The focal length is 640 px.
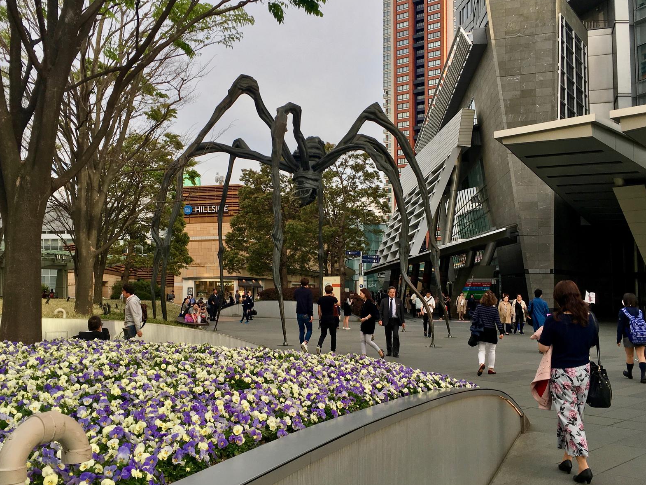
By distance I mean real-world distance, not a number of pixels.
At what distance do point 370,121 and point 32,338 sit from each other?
19.0 ft

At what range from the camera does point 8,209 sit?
9031 mm

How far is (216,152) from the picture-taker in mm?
9558

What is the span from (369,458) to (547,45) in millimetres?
32945

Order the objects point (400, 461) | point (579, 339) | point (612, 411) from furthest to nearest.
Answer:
point (612, 411) → point (579, 339) → point (400, 461)

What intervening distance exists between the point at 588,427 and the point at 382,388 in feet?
11.8

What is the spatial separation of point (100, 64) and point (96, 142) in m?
10.4

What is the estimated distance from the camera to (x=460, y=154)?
39849 mm

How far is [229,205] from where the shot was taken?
198 ft

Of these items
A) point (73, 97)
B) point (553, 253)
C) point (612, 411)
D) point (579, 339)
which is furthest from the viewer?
point (553, 253)

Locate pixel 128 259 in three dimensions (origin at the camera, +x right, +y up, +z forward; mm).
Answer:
(-11034, -951, 36158)

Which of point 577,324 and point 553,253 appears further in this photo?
point 553,253

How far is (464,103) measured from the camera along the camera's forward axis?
148ft

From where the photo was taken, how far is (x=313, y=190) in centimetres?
845

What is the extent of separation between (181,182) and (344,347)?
8.22 meters

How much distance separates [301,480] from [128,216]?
72.0ft

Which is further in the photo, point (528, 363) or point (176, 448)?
point (528, 363)

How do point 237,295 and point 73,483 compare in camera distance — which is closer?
point 73,483

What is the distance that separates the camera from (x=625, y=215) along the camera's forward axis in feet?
87.0

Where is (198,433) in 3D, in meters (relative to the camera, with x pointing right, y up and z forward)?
(-0.63, -0.96, 3.23)

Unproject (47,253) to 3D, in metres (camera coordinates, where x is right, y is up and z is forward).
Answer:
(-26.16, -1.00, 60.30)

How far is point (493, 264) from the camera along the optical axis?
43289mm

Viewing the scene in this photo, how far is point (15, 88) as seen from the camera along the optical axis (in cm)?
943
